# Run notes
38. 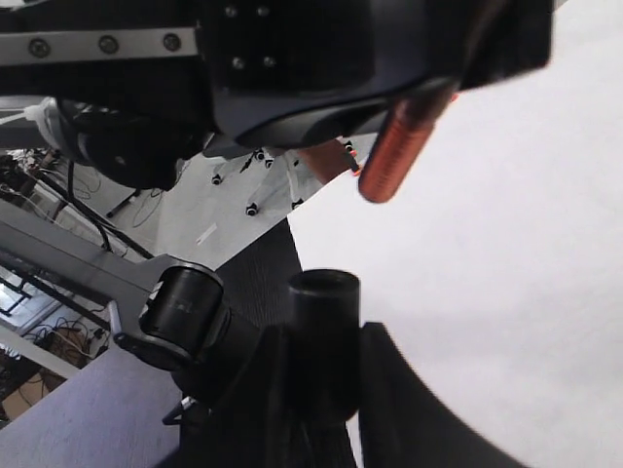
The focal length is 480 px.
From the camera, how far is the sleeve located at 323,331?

10.6 cm.

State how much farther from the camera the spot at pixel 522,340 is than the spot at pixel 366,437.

29.7 cm.

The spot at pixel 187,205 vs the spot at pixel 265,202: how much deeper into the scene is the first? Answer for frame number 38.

73.6 cm.

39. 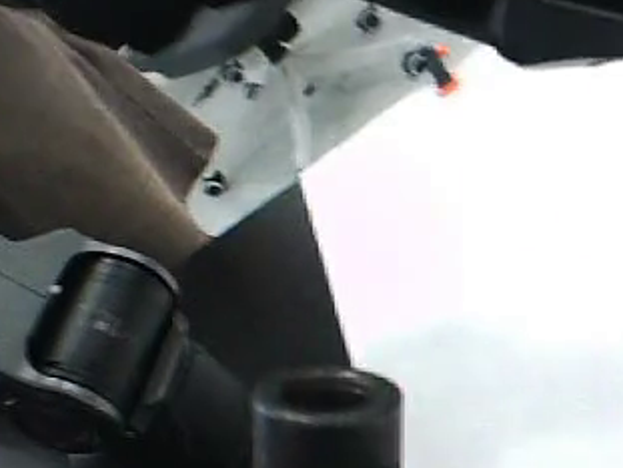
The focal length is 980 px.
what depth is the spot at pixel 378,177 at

71.2 cm.

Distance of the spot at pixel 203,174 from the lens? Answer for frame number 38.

354.5 cm.

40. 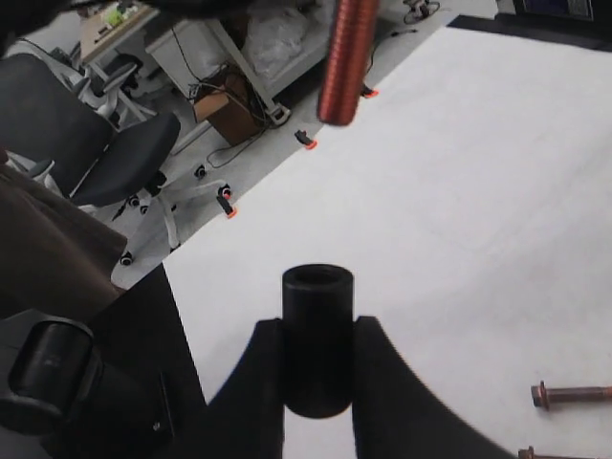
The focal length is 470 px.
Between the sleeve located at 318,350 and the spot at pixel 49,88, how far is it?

270.2 cm.

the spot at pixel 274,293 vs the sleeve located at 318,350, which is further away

The spot at pixel 274,293.

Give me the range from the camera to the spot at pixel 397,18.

255.8 cm.

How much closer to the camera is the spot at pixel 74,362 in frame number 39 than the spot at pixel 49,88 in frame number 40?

190.7 cm.

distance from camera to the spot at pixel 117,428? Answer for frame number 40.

48.6 cm.

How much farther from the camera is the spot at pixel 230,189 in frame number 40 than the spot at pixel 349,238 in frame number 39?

172.7 cm.

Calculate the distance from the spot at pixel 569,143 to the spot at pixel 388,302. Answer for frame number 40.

24.8 cm.

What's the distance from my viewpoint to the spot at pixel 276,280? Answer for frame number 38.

66.9 cm.

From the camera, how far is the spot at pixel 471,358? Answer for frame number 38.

41.1 cm.

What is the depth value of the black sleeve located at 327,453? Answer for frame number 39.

10.3 cm.

